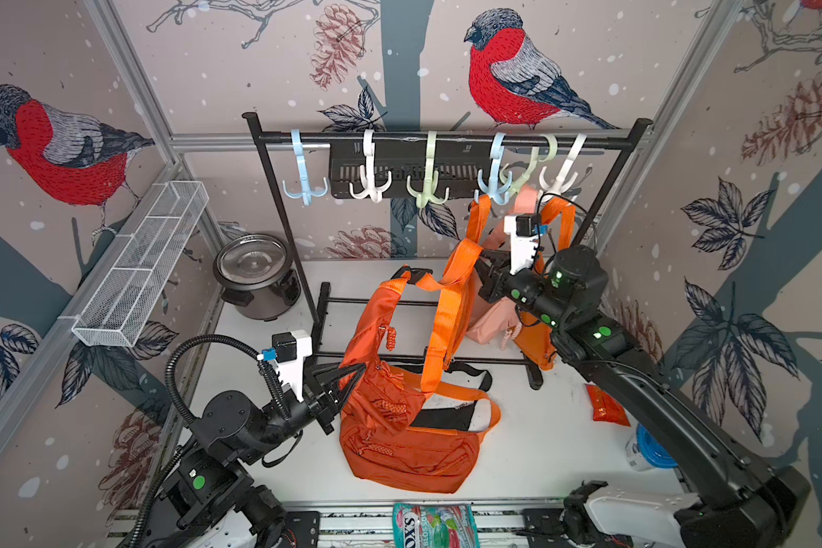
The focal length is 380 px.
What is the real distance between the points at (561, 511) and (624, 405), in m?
0.40
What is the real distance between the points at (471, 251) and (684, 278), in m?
0.55
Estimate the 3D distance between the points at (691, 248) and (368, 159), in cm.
71.1
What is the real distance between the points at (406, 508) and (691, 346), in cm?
70.1
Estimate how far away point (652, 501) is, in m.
0.53
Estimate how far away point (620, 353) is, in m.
0.50
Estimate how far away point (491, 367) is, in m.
1.00
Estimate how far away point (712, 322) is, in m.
0.76
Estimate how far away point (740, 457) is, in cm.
40.3
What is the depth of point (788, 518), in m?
0.40
